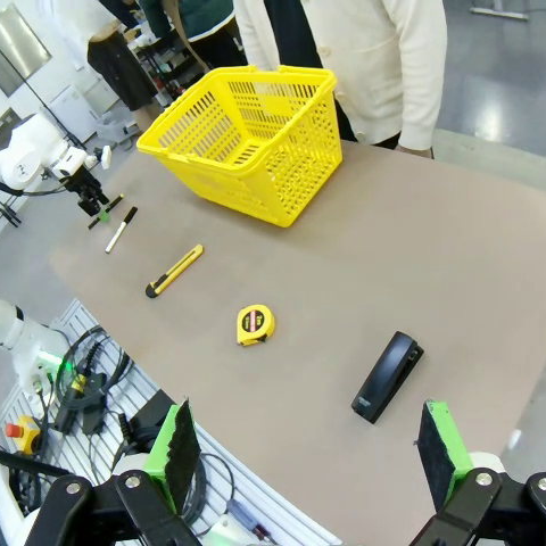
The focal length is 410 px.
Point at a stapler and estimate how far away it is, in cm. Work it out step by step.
Location: (388, 377)
Edges: (360, 416), (412, 338)
Span in pixels = √((412 - 360)² + (416 - 338)²) = 94 px
Physical span ≈ 11.5 cm
Depth = focal length · physical span / span in pixels = 410 · 11.5 / 94 = 50.2 cm
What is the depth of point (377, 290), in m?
0.607
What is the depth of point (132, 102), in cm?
222.0
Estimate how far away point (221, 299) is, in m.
0.706
